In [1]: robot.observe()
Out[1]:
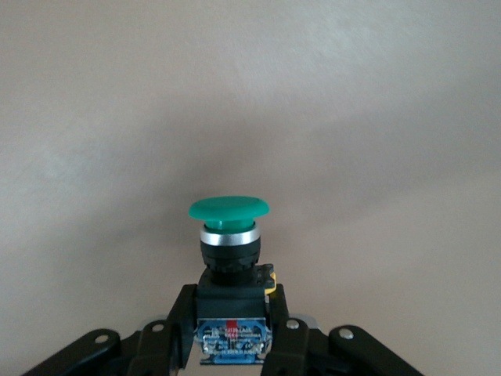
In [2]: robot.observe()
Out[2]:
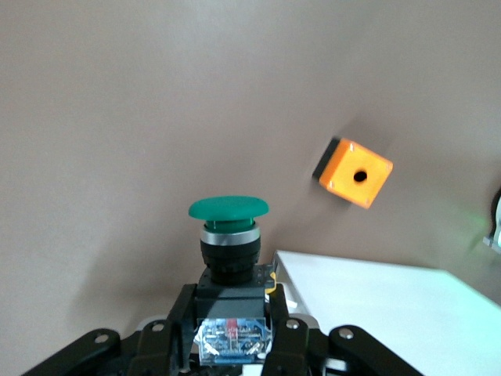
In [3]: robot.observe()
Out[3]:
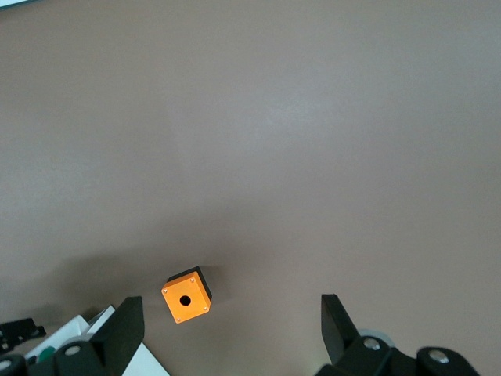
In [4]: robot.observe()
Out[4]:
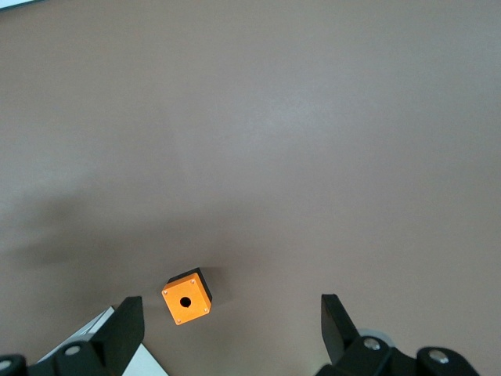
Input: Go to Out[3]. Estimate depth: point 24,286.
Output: Around 65.0 cm.
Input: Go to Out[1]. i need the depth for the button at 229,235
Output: Around 13.7 cm.
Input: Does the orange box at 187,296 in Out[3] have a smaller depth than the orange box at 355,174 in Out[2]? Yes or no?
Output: No.
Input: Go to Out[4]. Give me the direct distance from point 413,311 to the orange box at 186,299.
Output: Around 49.9 cm.
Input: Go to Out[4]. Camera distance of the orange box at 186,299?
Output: Around 60.8 cm.
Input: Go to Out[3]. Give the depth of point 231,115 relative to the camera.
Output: Around 61.7 cm.
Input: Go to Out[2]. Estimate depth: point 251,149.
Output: Around 45.6 cm.
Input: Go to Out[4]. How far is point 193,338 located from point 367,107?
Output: Around 62.1 cm.
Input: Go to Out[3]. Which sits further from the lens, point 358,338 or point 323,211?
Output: Point 323,211.
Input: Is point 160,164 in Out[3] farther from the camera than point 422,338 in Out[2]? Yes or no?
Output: Yes.
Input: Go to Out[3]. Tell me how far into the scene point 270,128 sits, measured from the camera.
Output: Around 62.1 cm.
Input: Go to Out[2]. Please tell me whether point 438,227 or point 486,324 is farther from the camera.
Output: Point 438,227.
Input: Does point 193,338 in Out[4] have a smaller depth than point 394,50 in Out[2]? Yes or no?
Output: No.
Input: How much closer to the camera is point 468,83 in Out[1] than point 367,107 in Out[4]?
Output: 39.9 cm.
